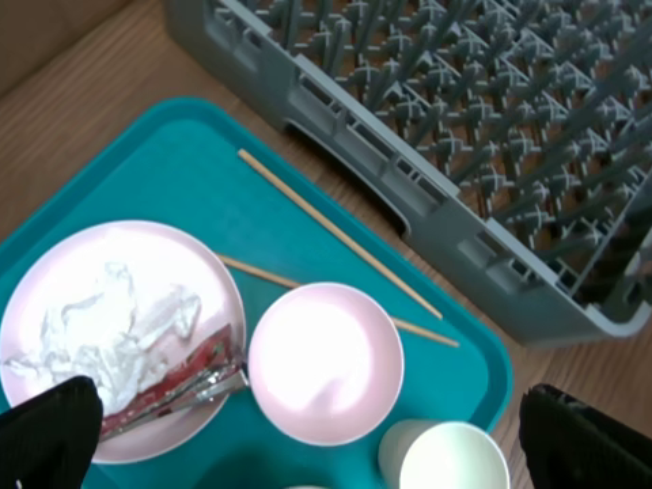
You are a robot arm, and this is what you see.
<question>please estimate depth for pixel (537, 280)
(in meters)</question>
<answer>0.341 meters</answer>
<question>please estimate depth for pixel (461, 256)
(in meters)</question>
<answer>0.379 meters</answer>
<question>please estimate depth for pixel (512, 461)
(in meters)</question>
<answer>0.391 meters</answer>
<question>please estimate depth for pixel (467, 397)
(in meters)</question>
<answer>0.395 meters</answer>
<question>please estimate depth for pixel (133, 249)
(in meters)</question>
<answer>0.370 meters</answer>
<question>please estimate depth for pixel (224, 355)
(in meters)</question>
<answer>0.335 meters</answer>
